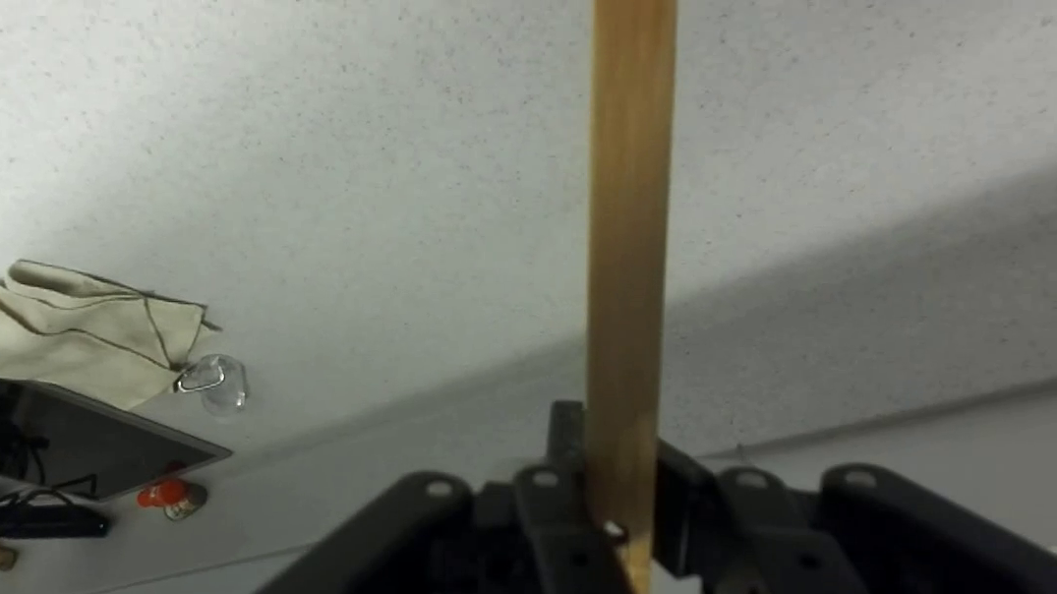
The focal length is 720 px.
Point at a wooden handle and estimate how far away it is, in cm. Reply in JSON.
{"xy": [630, 246], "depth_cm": 11.5}
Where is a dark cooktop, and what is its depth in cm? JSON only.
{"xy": [13, 403], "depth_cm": 71.8}
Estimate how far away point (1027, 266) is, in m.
0.41
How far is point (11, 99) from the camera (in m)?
0.38
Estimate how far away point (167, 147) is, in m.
0.41
